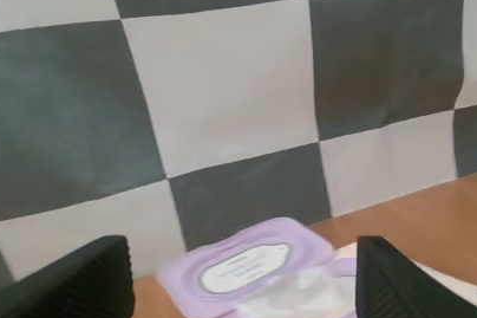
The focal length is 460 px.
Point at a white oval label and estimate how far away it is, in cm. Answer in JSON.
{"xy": [256, 261], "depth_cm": 31.2}
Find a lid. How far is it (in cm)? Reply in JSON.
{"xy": [209, 279], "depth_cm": 29.5}
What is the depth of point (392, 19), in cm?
41.9
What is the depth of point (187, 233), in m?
0.450
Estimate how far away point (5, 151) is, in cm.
38.2
